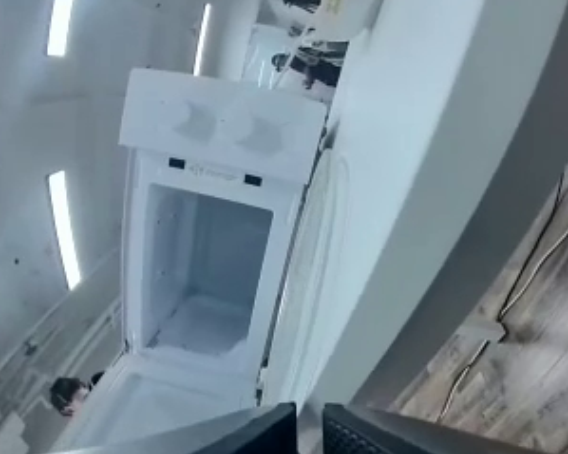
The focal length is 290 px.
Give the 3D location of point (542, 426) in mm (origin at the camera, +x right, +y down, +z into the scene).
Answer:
(652, 487, 447)

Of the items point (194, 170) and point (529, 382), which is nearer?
point (194, 170)

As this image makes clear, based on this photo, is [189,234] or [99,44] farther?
[99,44]

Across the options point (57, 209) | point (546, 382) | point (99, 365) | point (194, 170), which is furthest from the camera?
point (99, 365)

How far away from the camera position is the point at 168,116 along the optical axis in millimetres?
314

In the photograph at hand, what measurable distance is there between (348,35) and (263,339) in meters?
0.394

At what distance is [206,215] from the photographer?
61.4 centimetres

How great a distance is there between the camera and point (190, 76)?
12.01 inches

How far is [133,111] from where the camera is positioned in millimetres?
316

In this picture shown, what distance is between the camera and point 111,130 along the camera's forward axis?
11.819 feet

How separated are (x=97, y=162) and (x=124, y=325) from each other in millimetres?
3911

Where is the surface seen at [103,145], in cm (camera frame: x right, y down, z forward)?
(-239.0, -112.6, 353.0)

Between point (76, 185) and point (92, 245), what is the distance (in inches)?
35.41

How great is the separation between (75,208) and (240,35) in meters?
3.458

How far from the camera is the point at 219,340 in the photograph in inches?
20.61

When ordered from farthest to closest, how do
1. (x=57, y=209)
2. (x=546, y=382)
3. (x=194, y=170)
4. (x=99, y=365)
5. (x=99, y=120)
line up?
(x=99, y=120) > (x=99, y=365) > (x=57, y=209) > (x=546, y=382) > (x=194, y=170)

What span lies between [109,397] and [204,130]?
374 mm

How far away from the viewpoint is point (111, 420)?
0.301 metres

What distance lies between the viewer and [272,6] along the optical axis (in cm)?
401.1

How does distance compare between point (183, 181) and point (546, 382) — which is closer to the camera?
point (183, 181)

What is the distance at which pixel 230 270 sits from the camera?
64.3 cm

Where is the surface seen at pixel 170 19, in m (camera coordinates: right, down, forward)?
(-1.758, -3.175, 3.875)

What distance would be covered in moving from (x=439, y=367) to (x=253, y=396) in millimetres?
929
